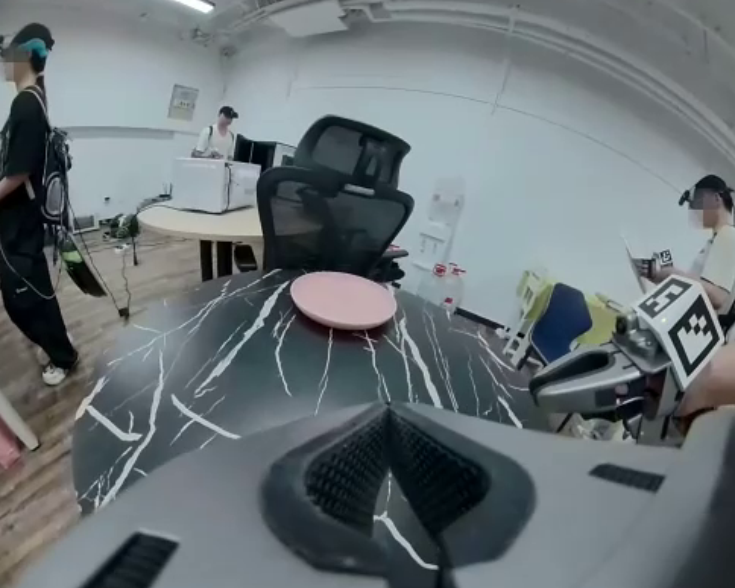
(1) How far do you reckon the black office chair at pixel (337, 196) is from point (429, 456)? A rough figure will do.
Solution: ~0.65 metres.
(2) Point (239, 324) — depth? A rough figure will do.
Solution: ~0.40 metres.
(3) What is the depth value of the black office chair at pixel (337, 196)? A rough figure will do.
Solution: ~0.62 metres.
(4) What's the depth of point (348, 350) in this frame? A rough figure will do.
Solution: ~0.41 metres.
